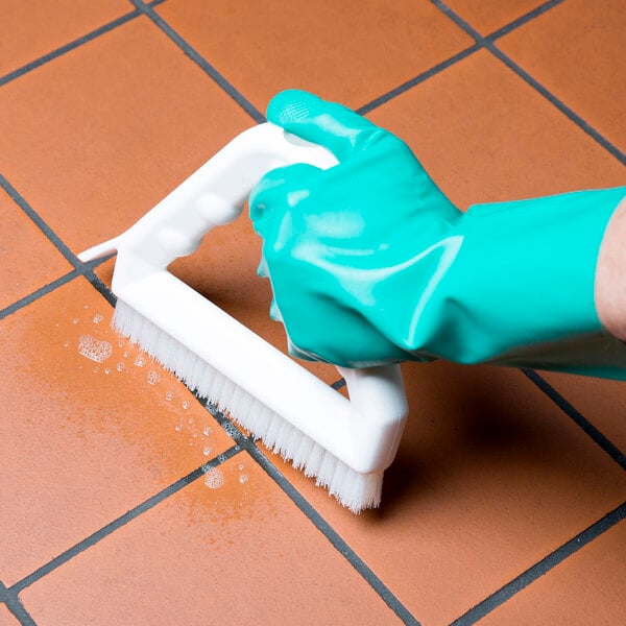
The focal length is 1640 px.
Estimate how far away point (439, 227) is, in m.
0.825
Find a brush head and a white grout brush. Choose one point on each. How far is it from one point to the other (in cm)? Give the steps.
Brush head: at (251, 413), depth ≈ 96.3 cm
White grout brush: at (242, 352), depth ≈ 93.8 cm
Offset across the image ≈ 3.7 cm
Depth offset = 96.3 - 93.8 = 2.5 cm
Straight-line distance = √(offset across the image² + depth offset²) = √(3.7² + 2.5²) = 4.5 cm
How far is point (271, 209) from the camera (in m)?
0.865
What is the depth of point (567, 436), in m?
0.985
